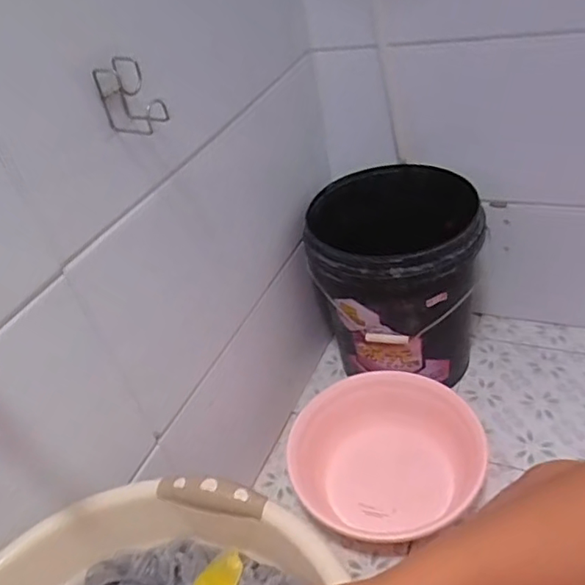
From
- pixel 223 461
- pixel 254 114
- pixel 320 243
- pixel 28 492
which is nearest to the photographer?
pixel 28 492

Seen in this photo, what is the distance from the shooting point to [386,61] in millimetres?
1082

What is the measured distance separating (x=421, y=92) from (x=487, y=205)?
0.261m

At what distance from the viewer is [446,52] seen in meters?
0.991

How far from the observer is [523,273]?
119.7 cm

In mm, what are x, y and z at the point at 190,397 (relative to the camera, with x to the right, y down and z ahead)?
(-194, 201, 1089)

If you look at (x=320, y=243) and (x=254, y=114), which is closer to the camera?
(x=320, y=243)

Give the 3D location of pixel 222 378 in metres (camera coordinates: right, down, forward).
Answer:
(-0.138, 0.170, 1.127)

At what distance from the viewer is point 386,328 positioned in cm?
101.3

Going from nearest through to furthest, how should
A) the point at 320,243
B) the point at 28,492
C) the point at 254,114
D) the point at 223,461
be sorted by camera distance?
the point at 28,492
the point at 320,243
the point at 223,461
the point at 254,114

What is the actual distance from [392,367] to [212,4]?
0.911m

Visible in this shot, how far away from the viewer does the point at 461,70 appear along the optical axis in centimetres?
104.5

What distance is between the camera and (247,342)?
3.813 ft

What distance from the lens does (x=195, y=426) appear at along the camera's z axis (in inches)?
42.83

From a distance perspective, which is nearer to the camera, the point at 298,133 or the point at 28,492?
the point at 28,492

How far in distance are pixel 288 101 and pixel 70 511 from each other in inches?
38.97

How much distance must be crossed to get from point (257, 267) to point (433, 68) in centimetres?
49.4

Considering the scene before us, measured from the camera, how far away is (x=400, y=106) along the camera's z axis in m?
1.206

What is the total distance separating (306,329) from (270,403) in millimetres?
175

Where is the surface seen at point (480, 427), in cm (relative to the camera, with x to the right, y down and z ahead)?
(34.2, 24.5, 104.1)

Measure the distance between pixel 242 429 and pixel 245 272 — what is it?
0.314 metres

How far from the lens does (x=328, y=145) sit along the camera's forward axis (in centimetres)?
136.7
